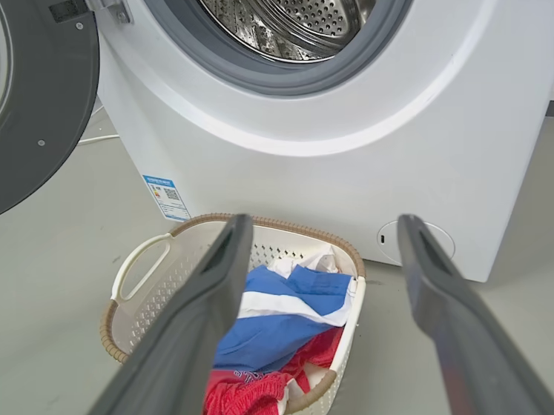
Q: Give the pixel coordinates of the metal hinge.
A: <105, 0>
Q: Say the depth of the point at <182, 199>.
A: 69.7cm
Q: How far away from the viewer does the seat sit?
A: Not in this picture
Q: What's the depth of the door in this frame?
A: 47.0cm
Q: What's the camera's distance to the basket at <142, 290>?
A: 51.4cm
Q: Estimate depth: the point at <419, 398>.
A: 46.4cm
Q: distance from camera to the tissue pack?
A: Can't see any tissue pack
